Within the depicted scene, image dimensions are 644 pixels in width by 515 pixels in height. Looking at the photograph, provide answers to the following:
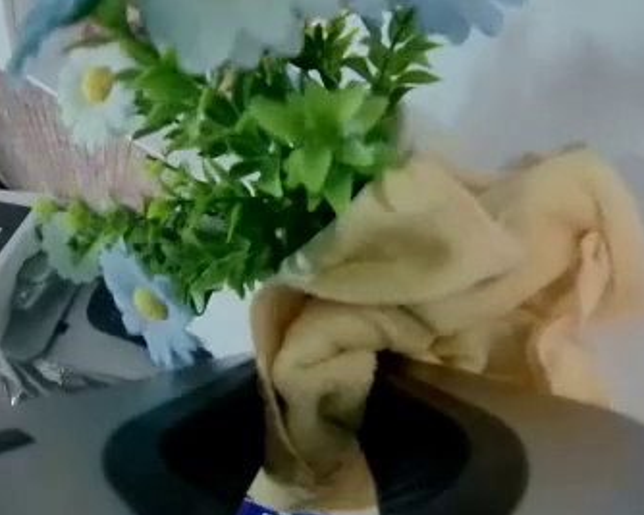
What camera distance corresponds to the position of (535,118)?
0.146 m

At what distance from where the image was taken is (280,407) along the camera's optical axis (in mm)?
90

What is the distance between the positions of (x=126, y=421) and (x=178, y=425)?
1.1 centimetres

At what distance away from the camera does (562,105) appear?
0.432ft

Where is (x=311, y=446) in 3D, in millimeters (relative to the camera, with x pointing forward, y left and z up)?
(94, 3, -65)

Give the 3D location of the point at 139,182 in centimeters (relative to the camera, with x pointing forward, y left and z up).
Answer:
(131.6, 94.4, 36.4)

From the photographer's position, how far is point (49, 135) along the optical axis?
1091 mm

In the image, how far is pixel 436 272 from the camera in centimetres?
9.9

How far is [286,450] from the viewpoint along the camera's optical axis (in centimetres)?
9.3

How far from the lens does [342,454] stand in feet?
0.319

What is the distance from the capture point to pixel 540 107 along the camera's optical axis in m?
0.144

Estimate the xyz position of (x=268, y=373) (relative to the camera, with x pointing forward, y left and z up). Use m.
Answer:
(0.089, 0.016, -0.036)

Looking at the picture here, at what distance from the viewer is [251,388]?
86mm

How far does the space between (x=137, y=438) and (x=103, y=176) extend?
184.5 centimetres
